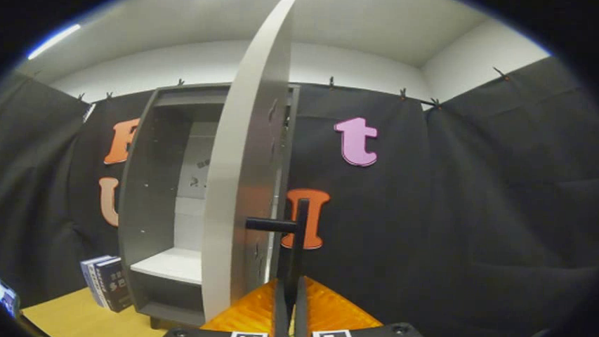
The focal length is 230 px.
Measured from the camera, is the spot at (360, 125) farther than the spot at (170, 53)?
No.

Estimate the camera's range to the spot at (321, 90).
109.7 cm.

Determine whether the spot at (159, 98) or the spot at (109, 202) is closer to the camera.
The spot at (159, 98).

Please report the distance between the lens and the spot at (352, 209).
90.8 cm.

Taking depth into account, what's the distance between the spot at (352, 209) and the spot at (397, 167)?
30.7 cm.

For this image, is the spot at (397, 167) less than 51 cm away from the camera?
No.

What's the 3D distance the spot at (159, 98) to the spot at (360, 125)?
81.3 cm.

